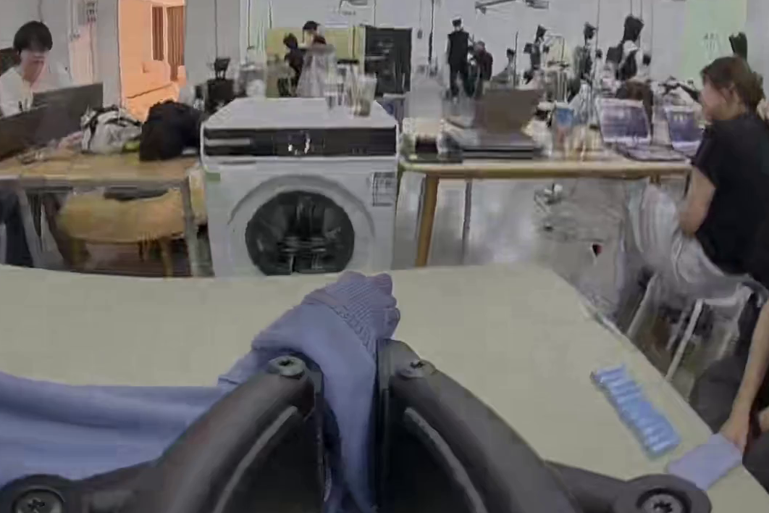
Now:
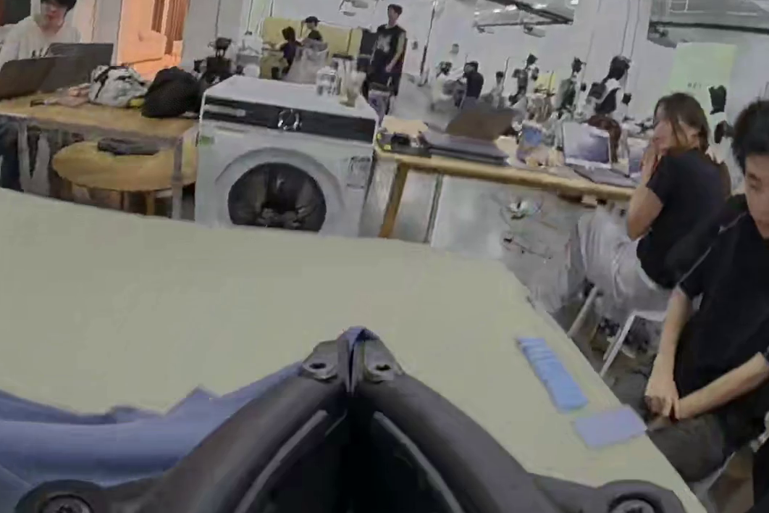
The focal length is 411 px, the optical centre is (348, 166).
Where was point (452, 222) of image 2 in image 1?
[485, 217]
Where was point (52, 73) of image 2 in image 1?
[41, 126]
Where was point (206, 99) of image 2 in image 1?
[205, 133]
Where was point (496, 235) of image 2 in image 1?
[532, 223]
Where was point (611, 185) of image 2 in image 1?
[658, 162]
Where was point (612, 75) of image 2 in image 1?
[627, 37]
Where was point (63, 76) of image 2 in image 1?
[53, 127]
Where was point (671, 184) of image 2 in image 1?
[724, 155]
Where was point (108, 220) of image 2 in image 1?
[113, 287]
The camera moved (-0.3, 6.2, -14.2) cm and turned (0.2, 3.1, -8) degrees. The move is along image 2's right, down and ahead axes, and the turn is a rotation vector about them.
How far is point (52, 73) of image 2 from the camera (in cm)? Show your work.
In image 1: (41, 126)
Lens distortion: too large to triangulate
Depth: about 136.9 cm
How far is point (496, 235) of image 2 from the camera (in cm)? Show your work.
In image 1: (532, 223)
Lens distortion: too large to triangulate
Depth: about 272.0 cm
